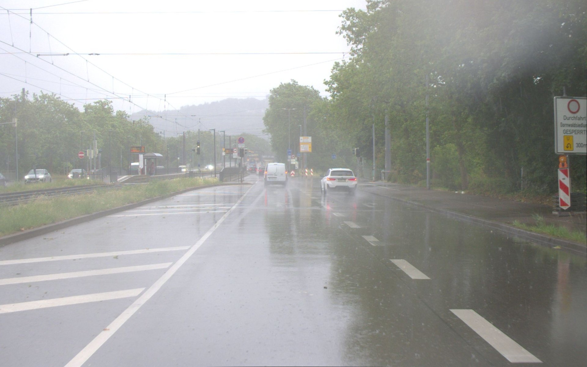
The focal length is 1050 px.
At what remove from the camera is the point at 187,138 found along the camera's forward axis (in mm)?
18780

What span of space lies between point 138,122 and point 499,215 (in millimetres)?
6565

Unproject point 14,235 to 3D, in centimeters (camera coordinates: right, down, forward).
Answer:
(-511, 102, 1933)

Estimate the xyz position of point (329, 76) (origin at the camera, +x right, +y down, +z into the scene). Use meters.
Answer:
(0.68, -1.82, 18.62)

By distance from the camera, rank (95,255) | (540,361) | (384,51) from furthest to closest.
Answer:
(384,51)
(95,255)
(540,361)

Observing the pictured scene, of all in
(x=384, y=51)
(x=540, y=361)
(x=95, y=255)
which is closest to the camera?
(x=540, y=361)

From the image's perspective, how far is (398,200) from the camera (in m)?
18.6

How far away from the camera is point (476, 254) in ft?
60.3

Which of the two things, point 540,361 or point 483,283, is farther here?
point 483,283

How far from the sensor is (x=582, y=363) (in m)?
29.2

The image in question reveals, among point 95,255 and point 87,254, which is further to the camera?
point 87,254

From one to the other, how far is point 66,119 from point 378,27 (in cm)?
587

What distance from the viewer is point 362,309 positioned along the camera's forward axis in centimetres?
1859

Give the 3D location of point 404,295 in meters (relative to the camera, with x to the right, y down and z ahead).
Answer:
(1.99, 2.03, 18.43)

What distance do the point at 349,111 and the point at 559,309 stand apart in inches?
517

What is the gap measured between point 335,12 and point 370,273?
4.63 meters

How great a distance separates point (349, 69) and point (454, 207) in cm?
307

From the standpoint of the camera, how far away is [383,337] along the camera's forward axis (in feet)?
60.6

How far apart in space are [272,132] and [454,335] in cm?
478

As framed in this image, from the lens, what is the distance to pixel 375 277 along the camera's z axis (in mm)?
18566

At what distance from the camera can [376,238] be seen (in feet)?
60.6

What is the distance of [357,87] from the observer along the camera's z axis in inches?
734
